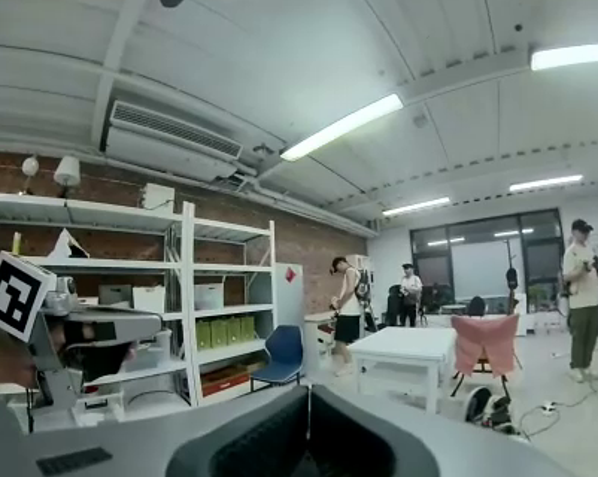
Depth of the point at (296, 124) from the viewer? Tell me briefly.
The z-distance from the camera to the point at (296, 124) is 230 cm.
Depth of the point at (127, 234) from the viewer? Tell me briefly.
The z-distance from the camera to the point at (127, 234) is 204 cm.
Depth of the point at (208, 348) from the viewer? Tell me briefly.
The z-distance from the camera to the point at (208, 348) is 203 cm.
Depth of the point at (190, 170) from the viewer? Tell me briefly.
The z-distance from the camera to the point at (190, 170) is 246 cm.
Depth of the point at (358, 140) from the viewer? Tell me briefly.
The z-distance from the camera to the point at (358, 140) is 257 cm.
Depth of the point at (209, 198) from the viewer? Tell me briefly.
The z-distance from the camera to the point at (209, 198) is 285 cm.
